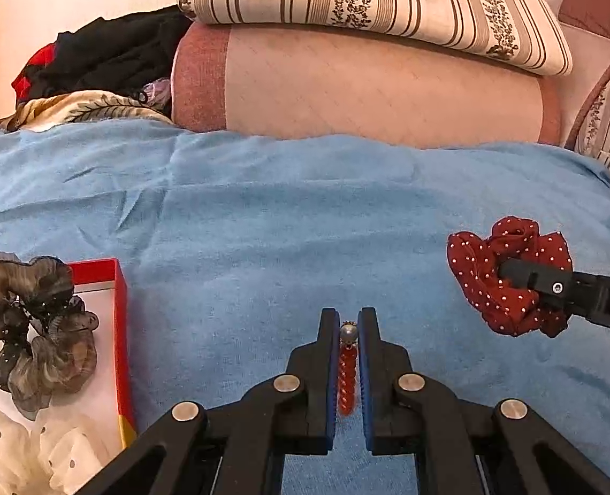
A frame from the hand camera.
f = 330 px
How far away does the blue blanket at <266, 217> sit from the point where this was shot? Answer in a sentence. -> It's about 310 mm away.
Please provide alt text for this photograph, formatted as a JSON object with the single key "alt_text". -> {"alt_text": "A dark gripper above a blue cloth, with a second dark tool holding a dotted red fabric item at the right and a red-edged box at the left."}
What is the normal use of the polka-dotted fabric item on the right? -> It is normally used to tie back or secure hair.
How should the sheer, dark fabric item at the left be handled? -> Gently, without snagging the delicate fabric.
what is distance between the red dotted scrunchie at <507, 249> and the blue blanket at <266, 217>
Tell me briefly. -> Approximately 218 mm.
